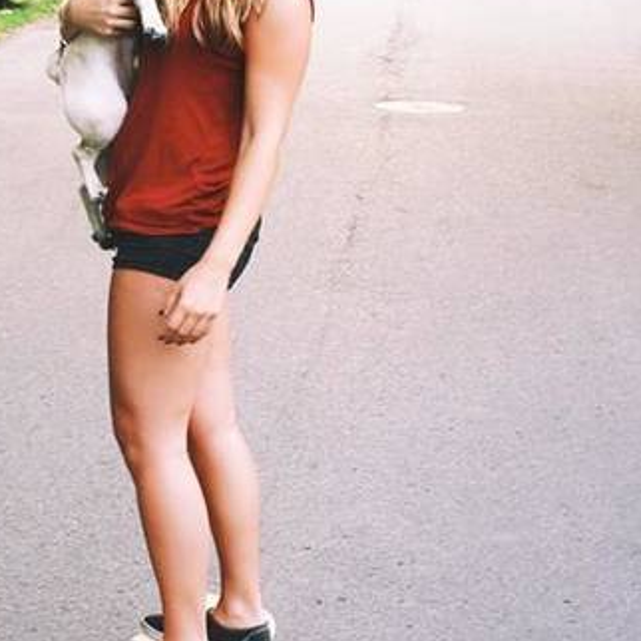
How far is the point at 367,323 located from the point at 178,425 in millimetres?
3462

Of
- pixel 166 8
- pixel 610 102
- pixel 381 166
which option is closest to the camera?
pixel 166 8

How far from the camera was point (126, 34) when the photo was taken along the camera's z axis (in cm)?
358

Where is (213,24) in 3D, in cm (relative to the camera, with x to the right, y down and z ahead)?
(-20, -56, 353)

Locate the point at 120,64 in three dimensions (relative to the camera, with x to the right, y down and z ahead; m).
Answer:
(-0.40, -0.51, 3.67)

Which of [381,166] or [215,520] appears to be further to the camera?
[381,166]

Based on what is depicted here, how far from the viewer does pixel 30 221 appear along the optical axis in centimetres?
882

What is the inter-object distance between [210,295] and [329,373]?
300 centimetres

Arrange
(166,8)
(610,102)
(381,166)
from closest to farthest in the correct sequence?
(166,8) < (381,166) < (610,102)

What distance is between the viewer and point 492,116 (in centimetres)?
1221

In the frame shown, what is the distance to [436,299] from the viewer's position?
24.8ft

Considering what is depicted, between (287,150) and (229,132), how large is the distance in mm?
7101

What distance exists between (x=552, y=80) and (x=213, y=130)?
10.5 m

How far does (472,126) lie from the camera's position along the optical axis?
11.8 m

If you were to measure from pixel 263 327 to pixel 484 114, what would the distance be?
5.52 meters

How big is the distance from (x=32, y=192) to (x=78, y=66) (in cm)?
590

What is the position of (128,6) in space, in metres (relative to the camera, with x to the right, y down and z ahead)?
(-0.37, -0.60, 3.55)

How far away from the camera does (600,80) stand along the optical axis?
14031mm

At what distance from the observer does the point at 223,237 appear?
3561mm

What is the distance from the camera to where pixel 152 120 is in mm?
3632

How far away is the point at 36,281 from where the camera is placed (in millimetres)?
7685

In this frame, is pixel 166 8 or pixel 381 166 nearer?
pixel 166 8
